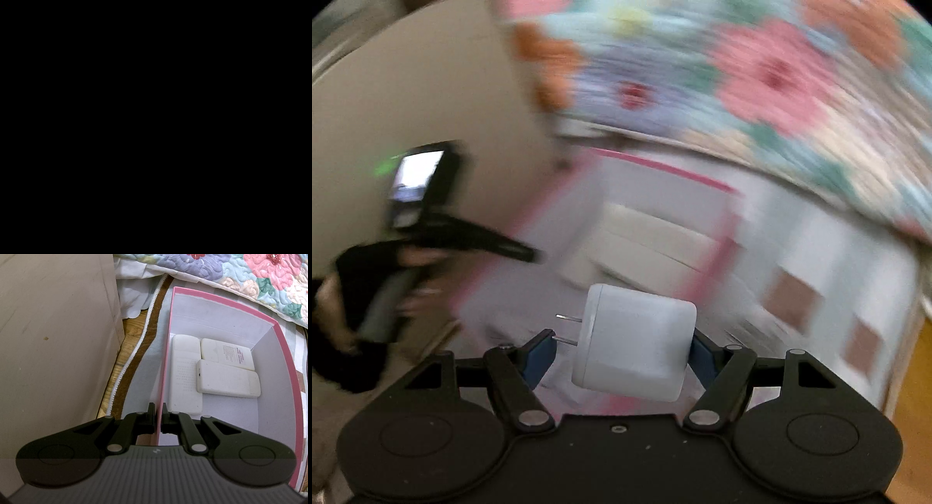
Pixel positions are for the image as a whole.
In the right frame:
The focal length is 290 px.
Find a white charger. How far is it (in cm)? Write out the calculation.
Pixel: (633, 341)
Edge pixels: (622, 396), (643, 292)
Size in the image = √((643 − 622)² + (396 − 292)²) = 106 px
Real size ≈ 4.8 cm
Depth = focal length × real size ÷ size in the image = 290 × 4.8 ÷ 106 = 13.1 cm
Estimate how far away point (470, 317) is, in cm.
29.9
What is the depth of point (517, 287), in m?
0.35
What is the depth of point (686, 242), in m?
0.37
